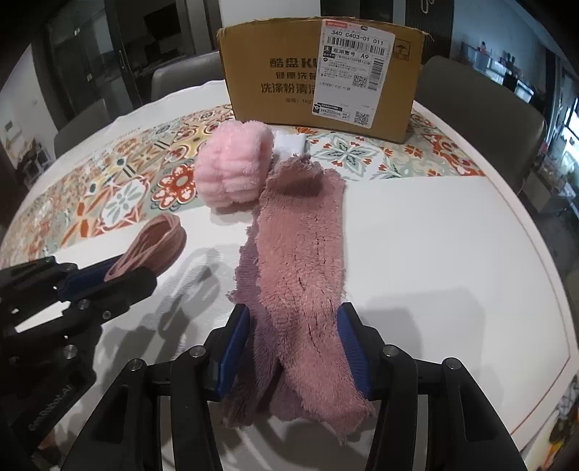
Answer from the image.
Estimate the distance from the camera to the long mauve fluffy cloth at (300, 254).
(A) 56.4 cm
(B) 14.3 cm
(C) 28.3 cm
Answer: B
Depth estimate for the spot at pixel (114, 294), please.
(A) 4.8 cm
(B) 8.1 cm
Answer: B
what is distance of the spot at pixel (382, 87) to the camera
(A) 58.0 cm
(B) 17.8 cm
(C) 32.1 cm
Answer: B
Which is farther away in this picture, the spot at pixel (139, 213) or the spot at pixel (406, 251)?
(A) the spot at pixel (406, 251)
(B) the spot at pixel (139, 213)
Answer: B
Of the spot at pixel (393, 348) and the spot at pixel (131, 149), which has the smaller depth?
(A) the spot at pixel (131, 149)
(B) the spot at pixel (393, 348)
Answer: B
Please report the distance between the lens and the spot at pixel (184, 72).
(A) 73.8 cm
(B) 48.3 cm
(C) 20.7 cm
(D) 31.7 cm
Answer: B
Tell me how far it is between the spot at pixel (406, 251) and the long mauve fluffy cloth at (300, 254).
(A) 4.0 cm
(B) 8.0 cm
Answer: B
